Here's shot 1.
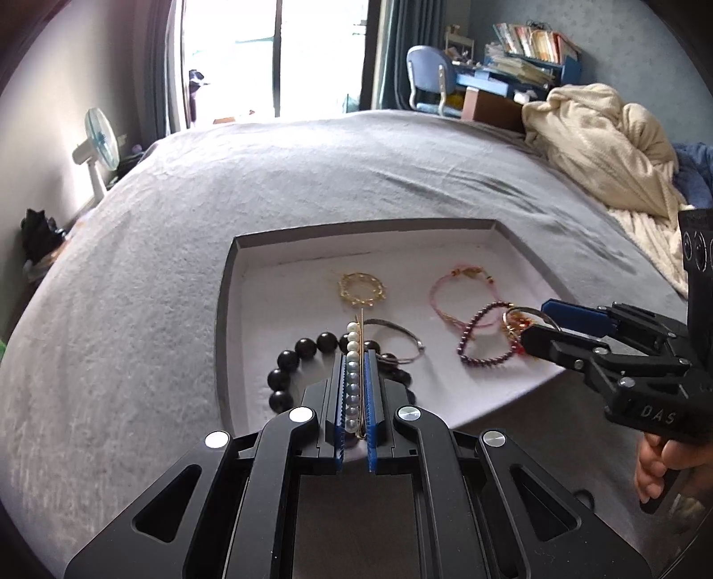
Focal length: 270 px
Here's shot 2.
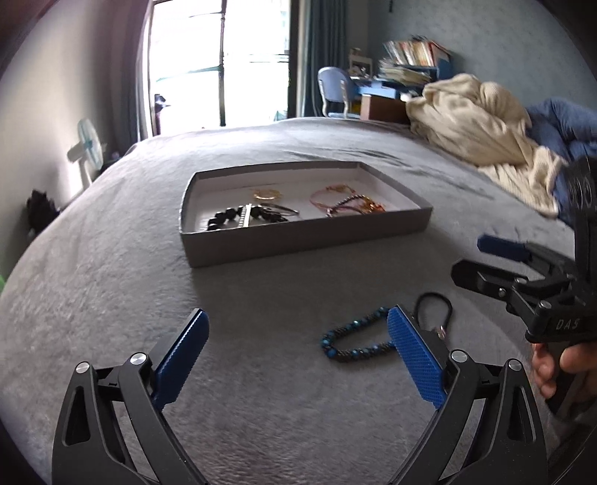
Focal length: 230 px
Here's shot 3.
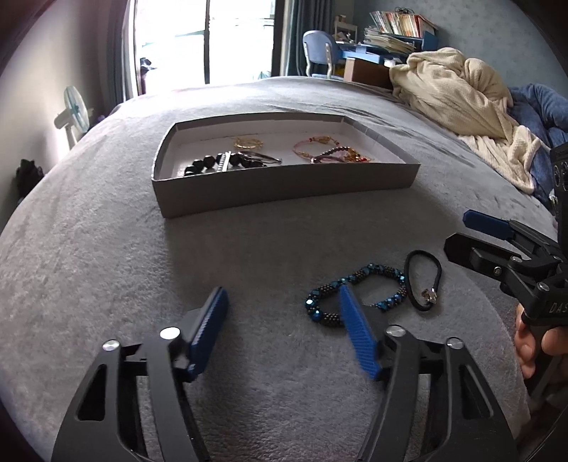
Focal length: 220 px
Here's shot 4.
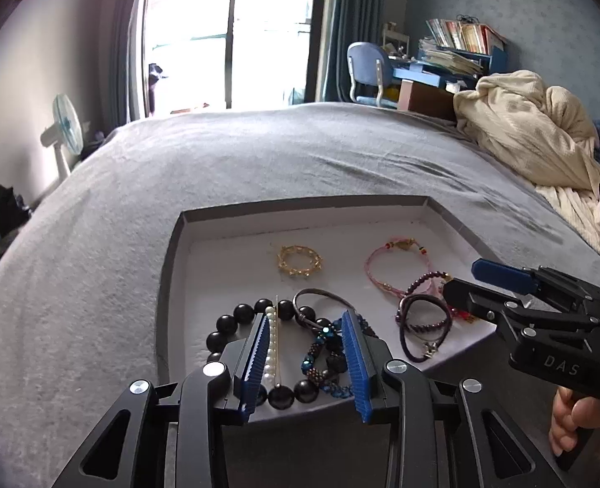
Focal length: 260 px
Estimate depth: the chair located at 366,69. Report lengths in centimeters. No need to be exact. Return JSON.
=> {"answer_cm": 115}
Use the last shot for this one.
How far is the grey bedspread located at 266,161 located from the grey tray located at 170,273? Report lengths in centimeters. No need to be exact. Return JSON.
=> {"answer_cm": 31}
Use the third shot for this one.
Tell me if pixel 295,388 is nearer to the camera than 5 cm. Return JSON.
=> {"answer": false}
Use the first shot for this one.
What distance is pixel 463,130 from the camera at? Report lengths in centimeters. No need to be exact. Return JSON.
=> {"answer_cm": 83}
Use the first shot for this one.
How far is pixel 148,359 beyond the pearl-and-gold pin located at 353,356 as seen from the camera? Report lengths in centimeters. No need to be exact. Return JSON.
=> {"answer_cm": 4}
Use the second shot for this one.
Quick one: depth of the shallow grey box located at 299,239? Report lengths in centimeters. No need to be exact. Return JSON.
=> {"answer_cm": 21}
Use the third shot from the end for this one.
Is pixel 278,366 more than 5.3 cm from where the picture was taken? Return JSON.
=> {"answer": true}
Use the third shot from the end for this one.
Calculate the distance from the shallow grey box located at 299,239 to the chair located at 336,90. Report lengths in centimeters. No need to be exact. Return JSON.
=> {"answer_cm": 149}
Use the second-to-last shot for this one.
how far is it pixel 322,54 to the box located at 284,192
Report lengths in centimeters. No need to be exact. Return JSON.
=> {"answer_cm": 148}
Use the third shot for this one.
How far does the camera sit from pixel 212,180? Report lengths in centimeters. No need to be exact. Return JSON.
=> {"answer_cm": 15}
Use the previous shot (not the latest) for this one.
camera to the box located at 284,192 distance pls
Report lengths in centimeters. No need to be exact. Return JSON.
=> {"answer_cm": 19}
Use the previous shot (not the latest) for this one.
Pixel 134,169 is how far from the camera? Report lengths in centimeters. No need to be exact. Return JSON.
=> {"answer_cm": 23}
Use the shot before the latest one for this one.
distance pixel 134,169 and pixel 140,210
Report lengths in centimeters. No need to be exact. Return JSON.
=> {"answer_cm": 11}
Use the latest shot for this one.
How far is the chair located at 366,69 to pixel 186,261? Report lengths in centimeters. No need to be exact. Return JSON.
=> {"answer_cm": 145}
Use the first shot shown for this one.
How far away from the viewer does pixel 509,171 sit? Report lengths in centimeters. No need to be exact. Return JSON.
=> {"answer_cm": 59}
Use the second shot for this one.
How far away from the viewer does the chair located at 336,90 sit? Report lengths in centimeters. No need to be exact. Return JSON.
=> {"answer_cm": 126}
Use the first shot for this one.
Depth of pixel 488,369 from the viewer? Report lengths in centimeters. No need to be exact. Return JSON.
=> {"answer_cm": 19}
